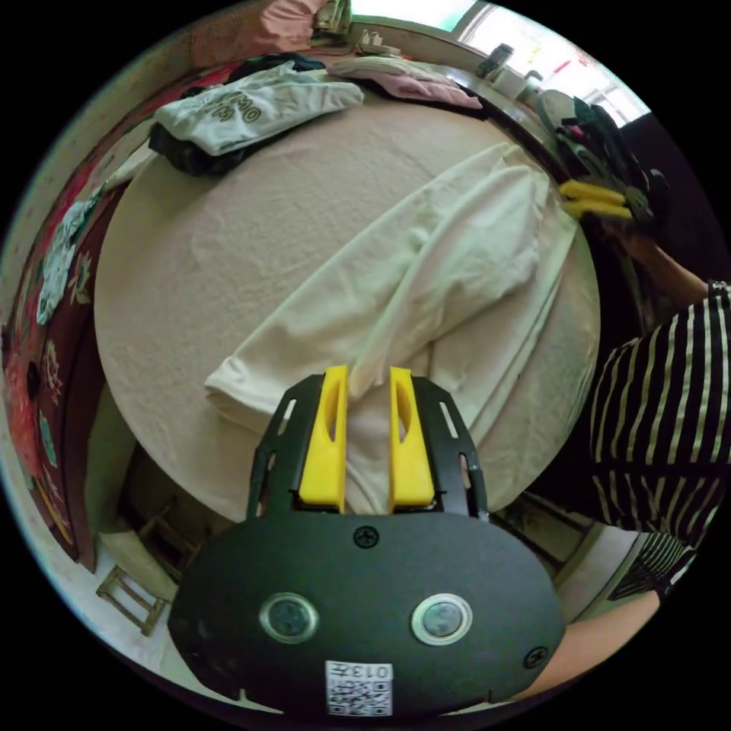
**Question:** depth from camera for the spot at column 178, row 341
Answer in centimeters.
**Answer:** 17.1

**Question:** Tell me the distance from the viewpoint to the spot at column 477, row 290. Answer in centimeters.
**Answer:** 20.8

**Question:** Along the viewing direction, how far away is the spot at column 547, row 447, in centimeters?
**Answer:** 27.3

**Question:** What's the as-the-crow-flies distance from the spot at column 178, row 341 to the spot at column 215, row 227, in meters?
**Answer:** 0.136

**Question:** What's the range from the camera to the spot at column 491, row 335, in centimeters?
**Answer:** 22.8

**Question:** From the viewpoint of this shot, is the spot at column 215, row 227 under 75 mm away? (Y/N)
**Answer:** N.

